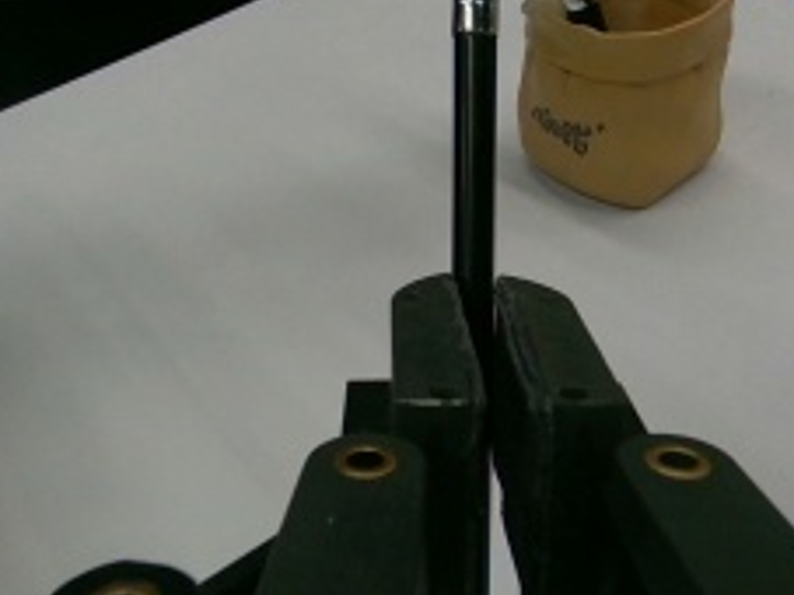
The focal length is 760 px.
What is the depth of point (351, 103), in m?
0.420
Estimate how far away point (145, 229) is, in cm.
36.3
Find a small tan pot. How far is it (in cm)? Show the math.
Pixel: (624, 85)
Edges: (521, 68), (719, 92)
Apparent span = sqrt((719 - 521)^2 + (92 - 68)^2) = 199 px
True span ≈ 7.7 cm
Depth = focal length * true span / apparent span = 760 * 7.7 / 199 = 29.4 cm
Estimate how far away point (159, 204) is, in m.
0.377
